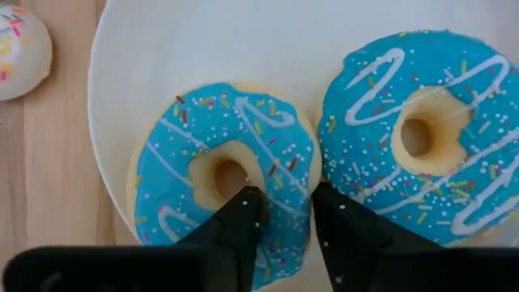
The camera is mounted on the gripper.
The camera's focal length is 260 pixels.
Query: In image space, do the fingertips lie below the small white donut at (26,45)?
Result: Yes.
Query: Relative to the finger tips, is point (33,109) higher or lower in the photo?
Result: Higher.
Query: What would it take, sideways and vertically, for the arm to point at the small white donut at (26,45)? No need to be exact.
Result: 5 inches to the left, 2 inches up.
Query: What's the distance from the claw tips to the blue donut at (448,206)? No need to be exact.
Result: 2 inches.
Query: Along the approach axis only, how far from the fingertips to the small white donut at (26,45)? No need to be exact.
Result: 2 inches.
